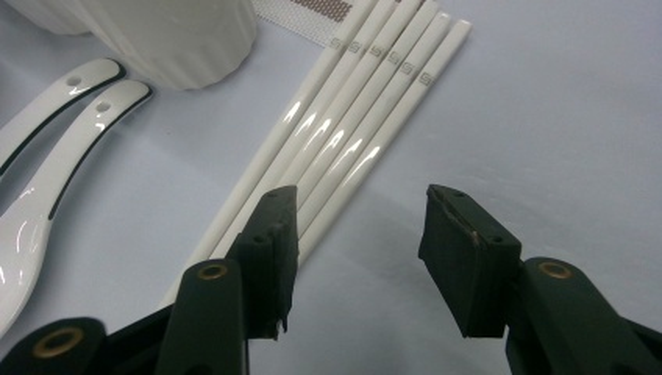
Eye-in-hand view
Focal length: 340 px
What's the depth to the pale mat located at column 547, row 117 (millimetres)?
=> 136
What depth does the camera see the point at column 558, row 196 at (millimetres)?
=> 128
Is the point at column 125, row 160 less than 290 mm out from the lens? Yes or no?
=> Yes
How far away from the viewer does the point at column 169, row 246 sit (millimetres)?
=> 135
Compute the depth of the point at column 64, row 297 in camera coordinates. (in millimetres)
=> 133
